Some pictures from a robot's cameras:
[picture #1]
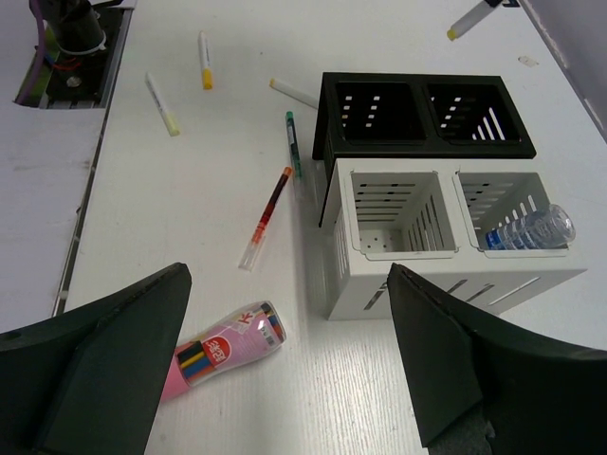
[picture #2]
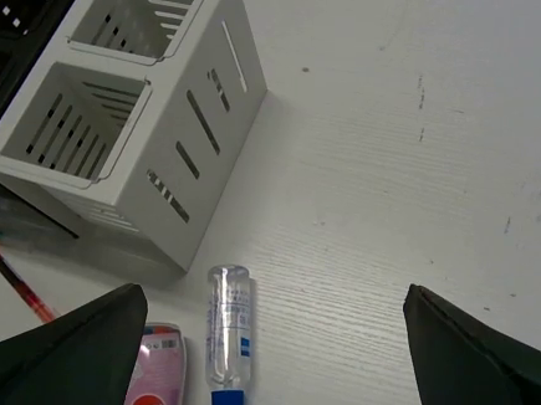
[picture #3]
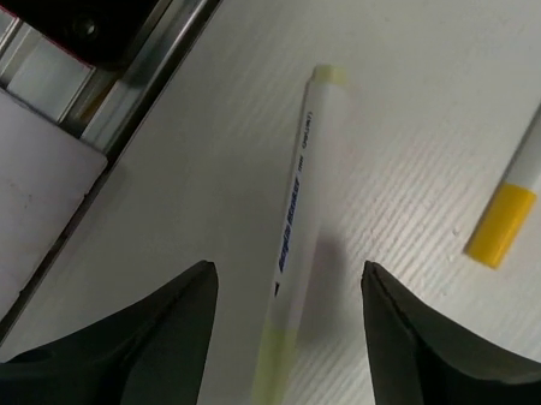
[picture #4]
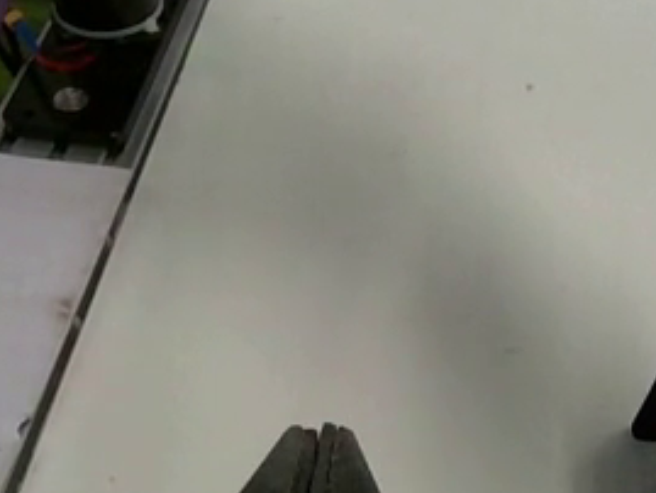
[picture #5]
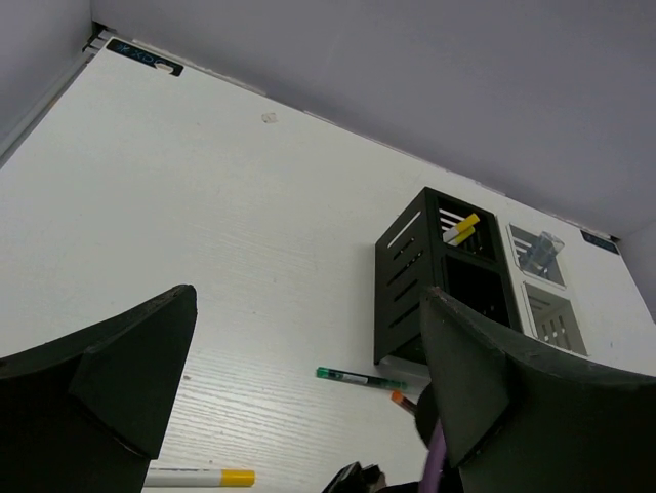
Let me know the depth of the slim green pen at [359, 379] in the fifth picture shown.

About 456mm.

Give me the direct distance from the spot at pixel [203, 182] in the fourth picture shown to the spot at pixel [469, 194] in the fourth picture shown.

About 144mm.

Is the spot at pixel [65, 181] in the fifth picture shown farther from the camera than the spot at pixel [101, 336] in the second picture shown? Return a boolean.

True

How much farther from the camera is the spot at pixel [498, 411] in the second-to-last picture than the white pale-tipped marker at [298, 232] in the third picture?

259mm.

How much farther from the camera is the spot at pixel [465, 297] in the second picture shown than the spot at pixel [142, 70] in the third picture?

180mm.

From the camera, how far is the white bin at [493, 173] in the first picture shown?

About 323mm.

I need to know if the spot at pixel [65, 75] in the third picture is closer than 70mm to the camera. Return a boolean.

False

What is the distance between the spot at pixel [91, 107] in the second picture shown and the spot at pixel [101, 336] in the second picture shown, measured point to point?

About 302mm.

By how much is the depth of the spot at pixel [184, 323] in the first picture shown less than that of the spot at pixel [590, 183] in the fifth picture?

462mm.

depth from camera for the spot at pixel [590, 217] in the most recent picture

About 909mm.

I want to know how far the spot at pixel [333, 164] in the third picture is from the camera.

About 170mm.

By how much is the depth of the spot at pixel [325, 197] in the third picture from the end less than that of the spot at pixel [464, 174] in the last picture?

668mm.

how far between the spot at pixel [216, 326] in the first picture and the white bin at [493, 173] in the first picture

About 281mm.

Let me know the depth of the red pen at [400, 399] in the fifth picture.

About 466mm.

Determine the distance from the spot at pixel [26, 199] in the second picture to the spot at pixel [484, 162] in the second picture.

About 356mm.

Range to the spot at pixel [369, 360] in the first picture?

About 366mm.

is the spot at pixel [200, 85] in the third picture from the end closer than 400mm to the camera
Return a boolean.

True

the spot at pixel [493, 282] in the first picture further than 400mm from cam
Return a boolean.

False

